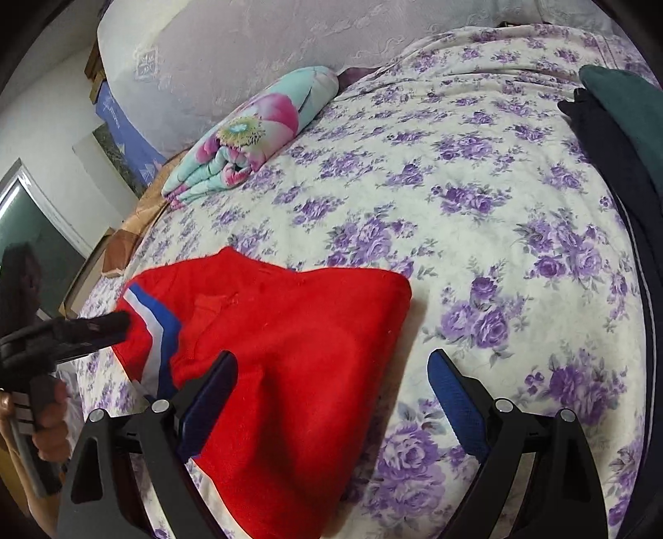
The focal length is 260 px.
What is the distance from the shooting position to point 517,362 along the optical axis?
0.320ft

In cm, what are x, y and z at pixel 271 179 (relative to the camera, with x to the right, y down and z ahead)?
(-9.7, -14.6, 39.0)

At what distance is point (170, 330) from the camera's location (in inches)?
9.23

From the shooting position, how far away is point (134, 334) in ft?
0.85

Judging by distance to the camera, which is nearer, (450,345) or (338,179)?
(450,345)

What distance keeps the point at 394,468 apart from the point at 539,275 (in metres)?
0.13

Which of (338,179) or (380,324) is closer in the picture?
(380,324)

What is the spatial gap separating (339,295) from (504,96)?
433 mm

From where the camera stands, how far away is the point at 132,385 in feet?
0.68

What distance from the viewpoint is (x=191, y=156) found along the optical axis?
48.7 cm

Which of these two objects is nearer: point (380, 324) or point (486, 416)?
point (486, 416)

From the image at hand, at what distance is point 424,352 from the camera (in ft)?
0.42

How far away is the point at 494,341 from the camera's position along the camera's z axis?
11.1 cm

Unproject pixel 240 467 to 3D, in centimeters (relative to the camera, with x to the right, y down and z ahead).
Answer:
(-4.5, 9.5, 9.1)

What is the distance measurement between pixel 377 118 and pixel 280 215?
27.0 centimetres

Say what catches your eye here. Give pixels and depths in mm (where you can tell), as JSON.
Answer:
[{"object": "padded headboard", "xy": [248, 49]}, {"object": "floral blanket", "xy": [248, 137], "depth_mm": 395}]

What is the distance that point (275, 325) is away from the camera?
0.14m

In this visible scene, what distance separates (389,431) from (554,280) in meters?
0.13
